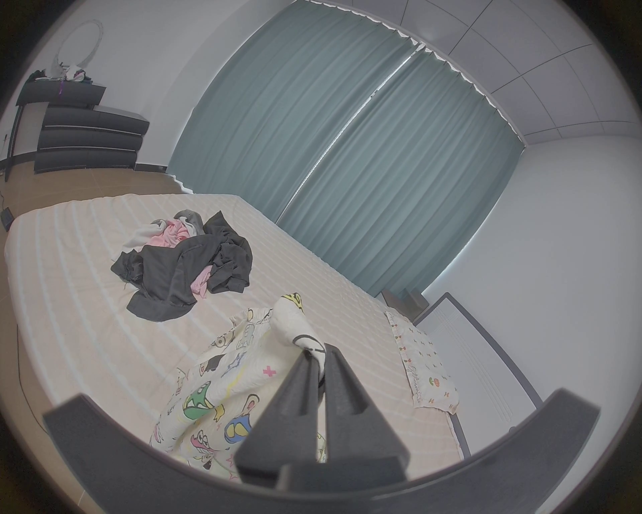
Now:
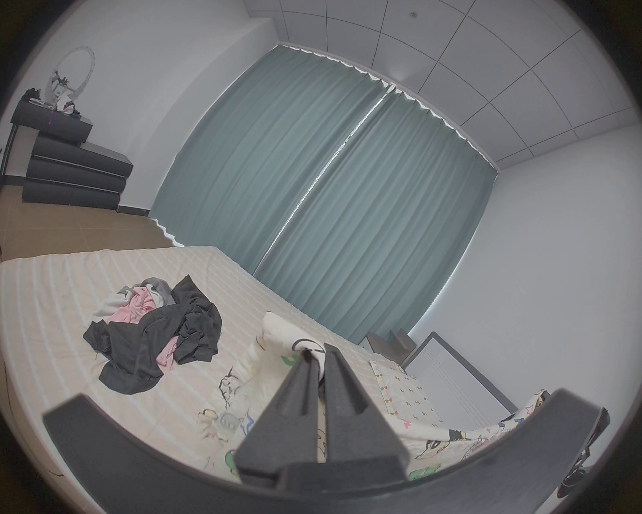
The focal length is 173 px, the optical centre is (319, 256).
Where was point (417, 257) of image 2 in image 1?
[438, 218]
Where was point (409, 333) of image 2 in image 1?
[423, 293]
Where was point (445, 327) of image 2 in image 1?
[460, 290]
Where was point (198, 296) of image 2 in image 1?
[230, 231]
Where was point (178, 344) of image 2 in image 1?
[212, 272]
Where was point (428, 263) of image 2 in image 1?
[448, 225]
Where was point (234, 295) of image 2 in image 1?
[260, 239]
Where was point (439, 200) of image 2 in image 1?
[464, 163]
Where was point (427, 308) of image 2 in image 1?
[442, 270]
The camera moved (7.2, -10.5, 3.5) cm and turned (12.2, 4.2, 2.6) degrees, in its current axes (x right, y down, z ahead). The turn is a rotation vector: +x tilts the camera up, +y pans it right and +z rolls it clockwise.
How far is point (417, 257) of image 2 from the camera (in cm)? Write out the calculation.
Match in image 1: (438, 218)
Lens distortion: too large to triangulate
Estimated depth ≈ 155.3 cm
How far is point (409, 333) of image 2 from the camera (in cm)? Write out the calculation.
Match in image 1: (423, 293)
Lens distortion: too large to triangulate
Estimated depth ≈ 157.8 cm
